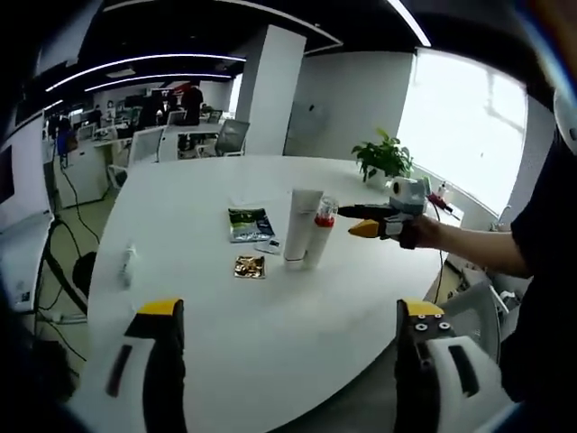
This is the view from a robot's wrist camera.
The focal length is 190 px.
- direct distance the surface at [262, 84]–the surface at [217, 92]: 323.6 cm.
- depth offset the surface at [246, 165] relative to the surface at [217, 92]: -345.8 cm.
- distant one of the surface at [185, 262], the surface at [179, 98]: The surface at [179, 98].
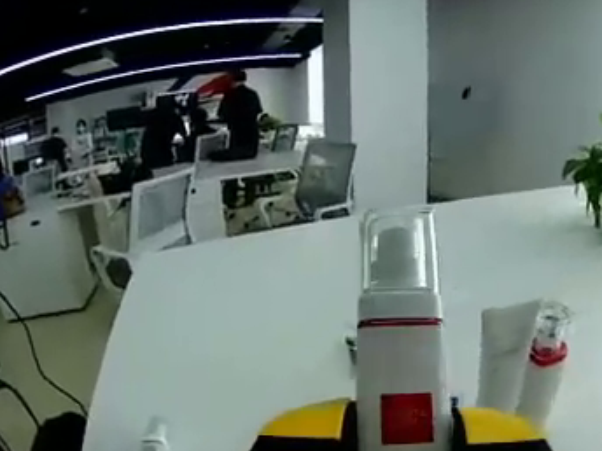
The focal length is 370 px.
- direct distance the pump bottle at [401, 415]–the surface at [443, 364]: 2.0 cm.
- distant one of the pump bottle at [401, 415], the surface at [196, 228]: The surface at [196, 228].
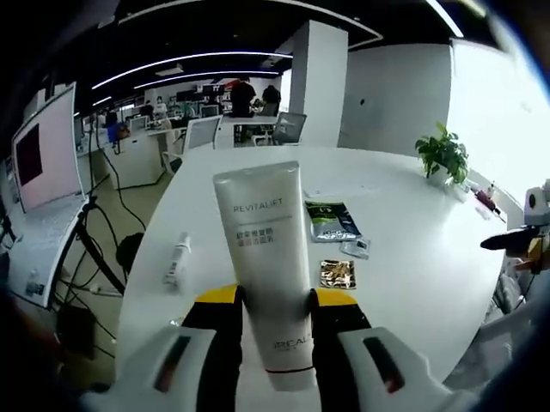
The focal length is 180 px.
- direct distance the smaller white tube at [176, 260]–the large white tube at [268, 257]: 24.6 cm.
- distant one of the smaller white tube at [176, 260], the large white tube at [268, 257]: The smaller white tube.
